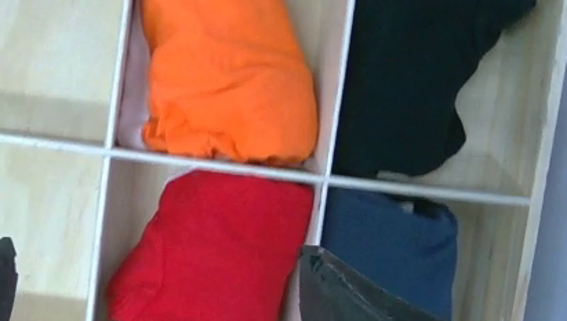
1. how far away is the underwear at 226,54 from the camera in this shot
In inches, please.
11.5
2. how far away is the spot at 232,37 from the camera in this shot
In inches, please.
11.6
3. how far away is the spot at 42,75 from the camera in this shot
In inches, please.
12.5
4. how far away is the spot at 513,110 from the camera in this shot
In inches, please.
14.0
